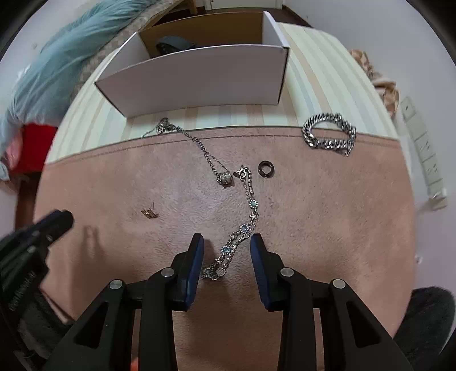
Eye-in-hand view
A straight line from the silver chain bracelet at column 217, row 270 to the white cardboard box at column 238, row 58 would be 0.166 m long.
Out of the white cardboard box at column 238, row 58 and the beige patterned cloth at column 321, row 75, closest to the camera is the white cardboard box.
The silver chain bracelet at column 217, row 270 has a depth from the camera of 0.125 m.
